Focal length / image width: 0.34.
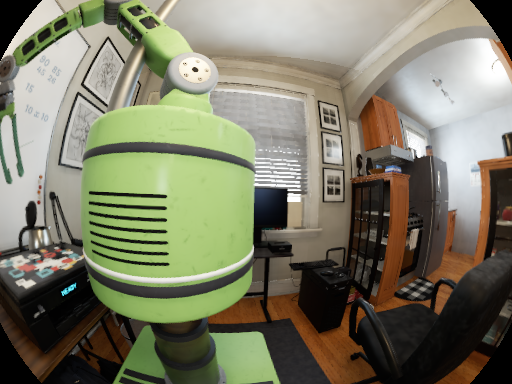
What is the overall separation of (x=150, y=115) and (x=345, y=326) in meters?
1.744

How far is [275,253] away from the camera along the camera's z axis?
113.8 cm

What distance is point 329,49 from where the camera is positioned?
1.366 meters

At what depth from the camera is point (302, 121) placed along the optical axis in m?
1.858

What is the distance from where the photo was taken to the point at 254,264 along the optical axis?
1693mm

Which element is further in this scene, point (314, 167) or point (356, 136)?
point (356, 136)

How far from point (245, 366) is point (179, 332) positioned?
13.66 inches

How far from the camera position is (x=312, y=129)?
1.832 metres

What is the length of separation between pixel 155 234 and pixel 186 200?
4.9 centimetres

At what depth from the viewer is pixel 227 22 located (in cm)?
109.4

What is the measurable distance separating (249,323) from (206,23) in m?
2.819

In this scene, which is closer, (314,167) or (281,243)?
(281,243)

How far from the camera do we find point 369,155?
1901mm

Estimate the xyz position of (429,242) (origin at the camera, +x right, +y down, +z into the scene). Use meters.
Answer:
(2.246, 0.654, 1.364)

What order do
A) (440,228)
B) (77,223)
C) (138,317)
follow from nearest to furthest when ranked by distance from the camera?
(138,317)
(77,223)
(440,228)

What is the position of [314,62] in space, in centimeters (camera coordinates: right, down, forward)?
(72.5, -160.5, 164.3)

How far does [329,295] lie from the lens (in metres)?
1.004

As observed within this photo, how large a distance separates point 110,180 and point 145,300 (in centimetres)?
14.0

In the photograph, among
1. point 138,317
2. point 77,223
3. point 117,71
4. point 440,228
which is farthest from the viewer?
point 440,228

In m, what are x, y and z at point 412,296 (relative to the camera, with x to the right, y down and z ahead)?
(1.755, 1.172, 1.112)

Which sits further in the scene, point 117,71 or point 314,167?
point 314,167

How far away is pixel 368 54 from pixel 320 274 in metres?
2.352

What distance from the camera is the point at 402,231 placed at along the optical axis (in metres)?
1.268
